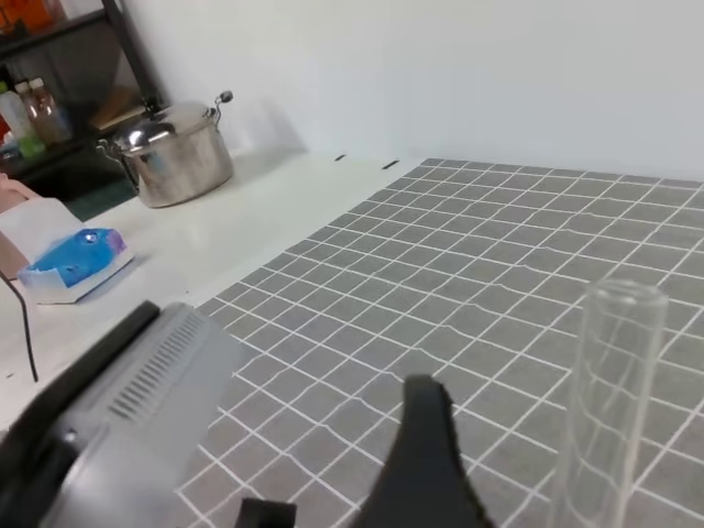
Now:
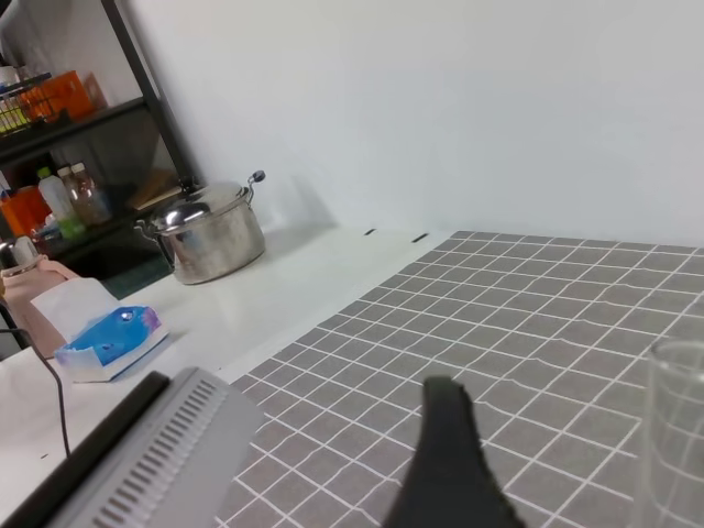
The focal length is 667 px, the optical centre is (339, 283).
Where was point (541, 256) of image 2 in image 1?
[510, 185]
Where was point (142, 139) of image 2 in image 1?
[103, 54]
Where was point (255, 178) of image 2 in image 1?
[223, 99]
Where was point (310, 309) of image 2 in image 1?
[279, 234]
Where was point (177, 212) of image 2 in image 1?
[141, 132]
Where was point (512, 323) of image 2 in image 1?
[477, 250]
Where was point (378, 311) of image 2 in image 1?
[347, 237]
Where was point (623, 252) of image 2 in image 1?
[589, 181]
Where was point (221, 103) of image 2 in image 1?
[187, 18]
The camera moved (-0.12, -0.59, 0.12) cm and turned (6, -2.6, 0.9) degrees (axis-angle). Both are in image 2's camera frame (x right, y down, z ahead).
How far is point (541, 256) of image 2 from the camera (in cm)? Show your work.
Same point in image 1: (510, 185)
Lens distortion: small
Corrected for the turn = (510, 185) rotated by (-6, 2.6, -0.9) degrees = (540, 252)
Parallax in y = 252 - 256 = -4 px, too small to triangulate
Estimated depth ≈ 87.7 cm
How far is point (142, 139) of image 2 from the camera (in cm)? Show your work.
Same point in image 1: (103, 54)
Lens distortion: small
Corrected for the turn = (103, 54) rotated by (-6, 2.6, -0.9) degrees = (140, 136)
Parallax in y = 136 - 139 = -3 px, too small to triangulate
Estimated depth ≈ 185.5 cm
